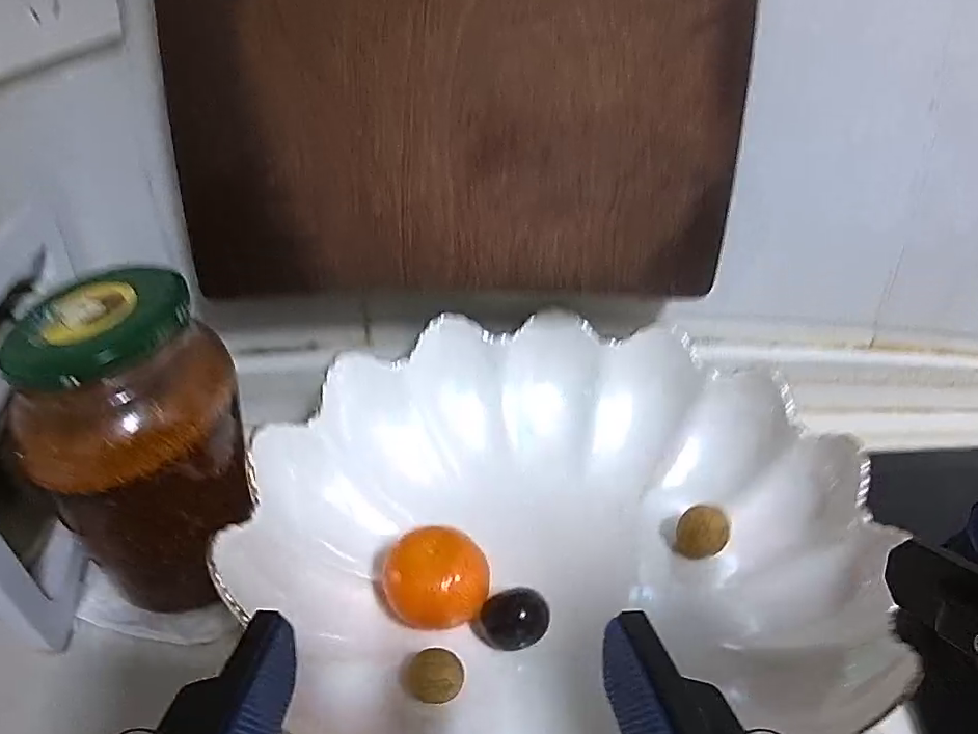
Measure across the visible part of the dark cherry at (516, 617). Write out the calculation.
Actual size ~ 3.0 cm
Opposite edges: (477, 631), (547, 607)
Apparent size = sqrt((547 - 477)**2 + (631 - 607)**2) = 74 px
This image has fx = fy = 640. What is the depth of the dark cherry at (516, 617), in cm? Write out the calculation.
Distance = focal length * actual size / apparent size = 640 * 3.0 / 74 = 25.9 cm
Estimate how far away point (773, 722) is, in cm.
21.3
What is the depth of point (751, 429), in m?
0.307
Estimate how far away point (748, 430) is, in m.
0.308
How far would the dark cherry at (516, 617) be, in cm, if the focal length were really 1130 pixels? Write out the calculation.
Distance = focal length * actual size / apparent size = 1130 * 3.0 / 74 = 45.8 cm
